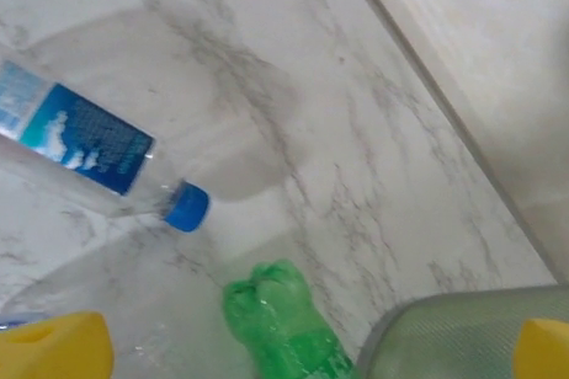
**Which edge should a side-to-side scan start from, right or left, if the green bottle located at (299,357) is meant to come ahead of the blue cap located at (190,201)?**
right

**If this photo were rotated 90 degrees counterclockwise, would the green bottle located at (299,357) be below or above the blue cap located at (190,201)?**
above

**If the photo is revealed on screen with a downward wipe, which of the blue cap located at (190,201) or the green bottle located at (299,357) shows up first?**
the blue cap

